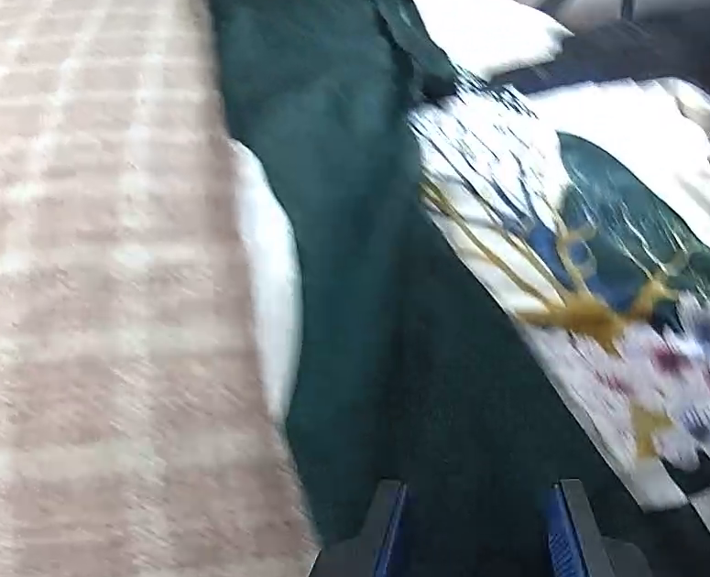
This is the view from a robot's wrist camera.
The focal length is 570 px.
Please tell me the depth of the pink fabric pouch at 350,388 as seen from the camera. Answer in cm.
This image doesn't seem to have a pink fabric pouch in it.
Find the depth of the dark green garment at 345,256. Answer in cm.
about 20.7 cm
Where along the depth axis is the spot at 677,526, counting from the camera, in cm?
about 16.2 cm
